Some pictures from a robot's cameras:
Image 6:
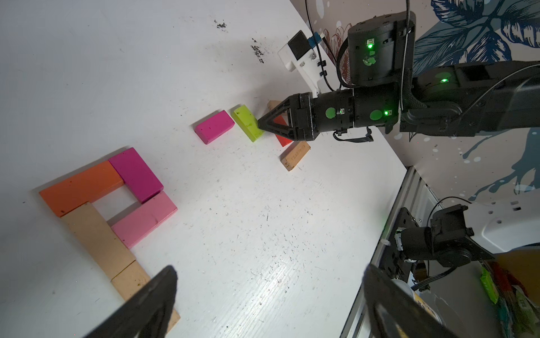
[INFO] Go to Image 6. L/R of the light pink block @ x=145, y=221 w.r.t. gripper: left
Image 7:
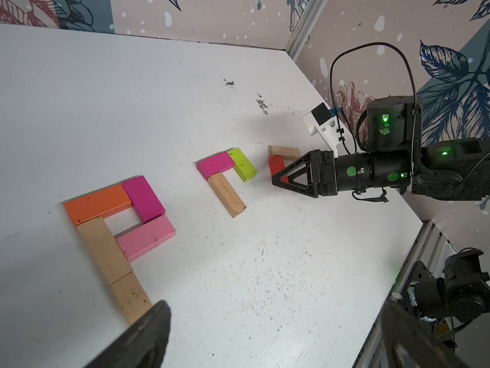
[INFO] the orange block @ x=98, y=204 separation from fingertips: 27.2 cm
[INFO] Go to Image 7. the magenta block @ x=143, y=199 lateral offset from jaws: 17.5 cm to the left
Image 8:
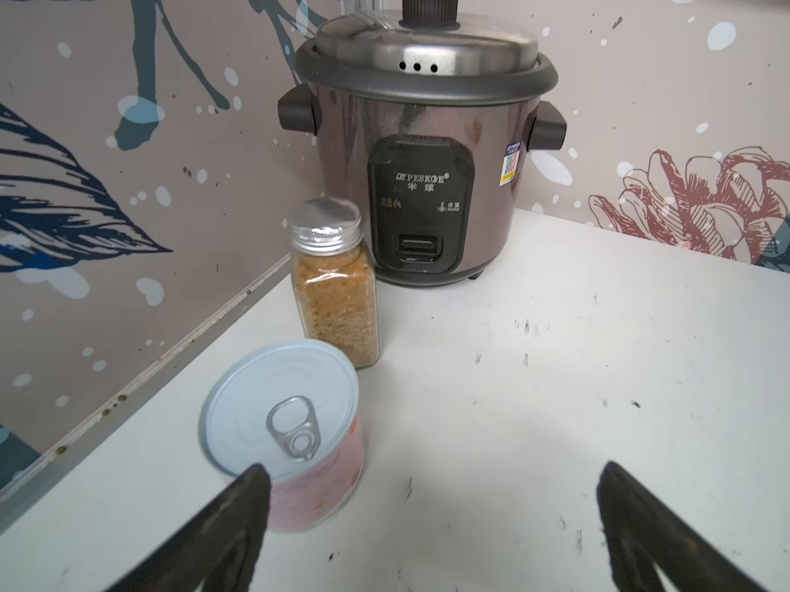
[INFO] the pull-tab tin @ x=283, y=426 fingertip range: 9.5 cm
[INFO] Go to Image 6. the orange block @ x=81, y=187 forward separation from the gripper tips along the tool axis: 10.5 cm
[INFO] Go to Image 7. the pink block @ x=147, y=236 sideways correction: 15.9 cm to the left
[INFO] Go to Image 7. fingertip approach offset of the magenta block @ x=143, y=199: 18.8 cm
